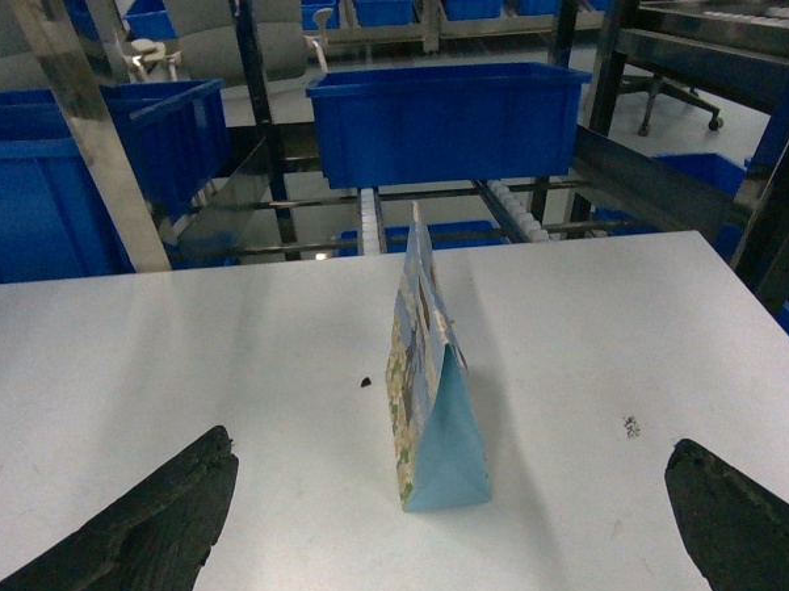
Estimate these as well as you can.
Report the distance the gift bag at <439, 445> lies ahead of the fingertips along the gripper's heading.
About 14.8 centimetres
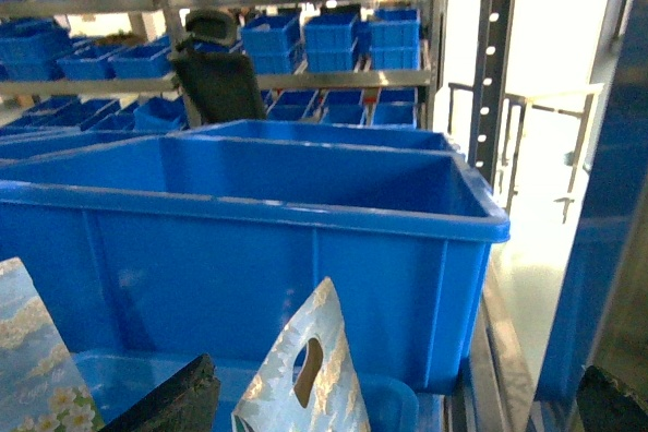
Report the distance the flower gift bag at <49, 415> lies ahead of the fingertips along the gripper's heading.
About 13.0 centimetres
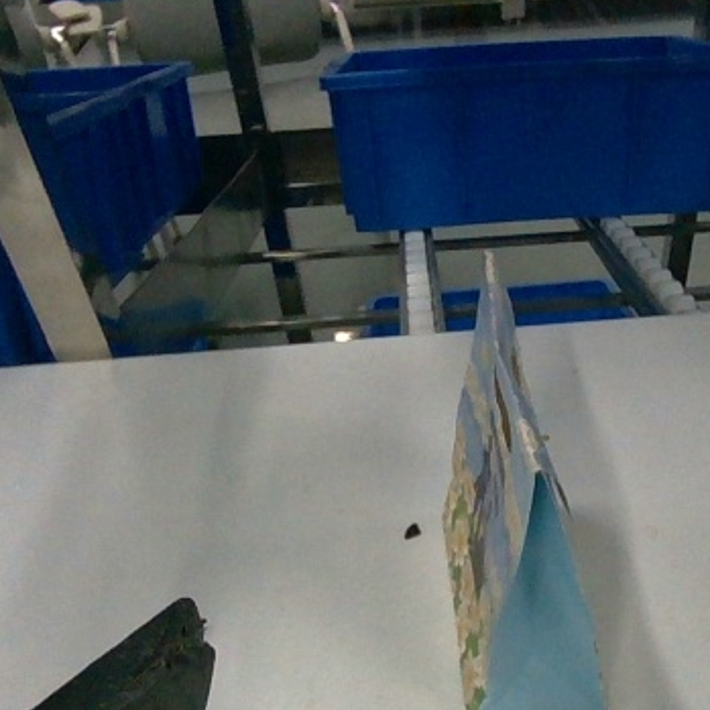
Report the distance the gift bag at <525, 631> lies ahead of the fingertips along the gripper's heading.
About 14.9 centimetres
